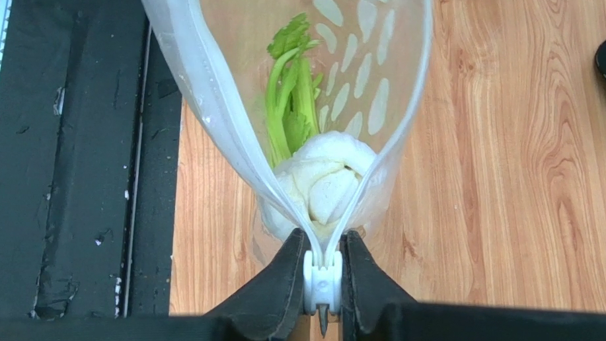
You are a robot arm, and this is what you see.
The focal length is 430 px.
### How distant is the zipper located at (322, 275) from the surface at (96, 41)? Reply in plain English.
I get 381mm.

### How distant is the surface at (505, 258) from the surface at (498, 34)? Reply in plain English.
I get 230mm.

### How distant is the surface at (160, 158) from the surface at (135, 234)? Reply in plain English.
I get 72mm.

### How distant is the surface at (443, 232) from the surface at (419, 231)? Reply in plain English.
I get 22mm.

